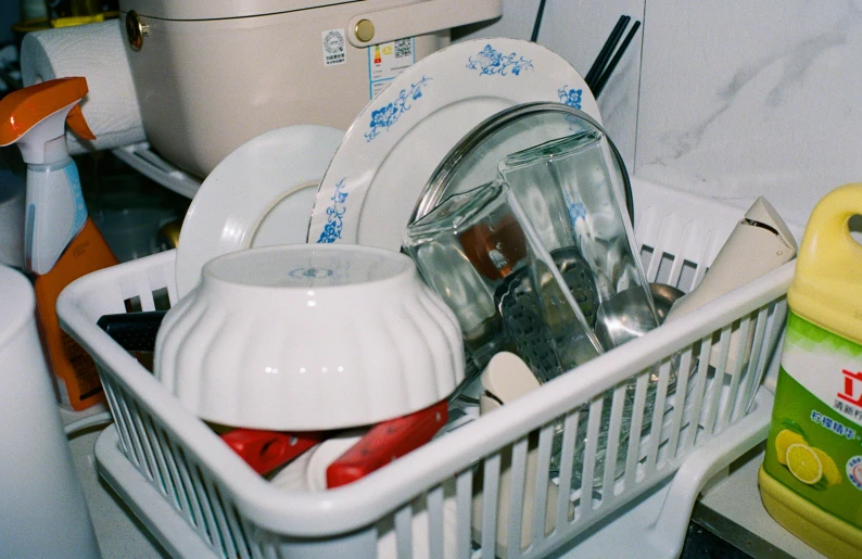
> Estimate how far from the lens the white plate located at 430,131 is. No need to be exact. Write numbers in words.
Ninety-four centimetres
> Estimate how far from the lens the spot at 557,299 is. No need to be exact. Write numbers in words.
Eighty-one centimetres
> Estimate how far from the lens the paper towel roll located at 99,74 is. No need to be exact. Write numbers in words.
One hundred five centimetres
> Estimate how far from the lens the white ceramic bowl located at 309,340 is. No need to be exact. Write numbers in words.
Sixty-nine centimetres
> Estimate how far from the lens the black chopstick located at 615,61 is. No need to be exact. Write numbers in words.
One hundred three centimetres
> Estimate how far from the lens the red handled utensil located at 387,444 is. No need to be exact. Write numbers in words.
Sixty-nine centimetres
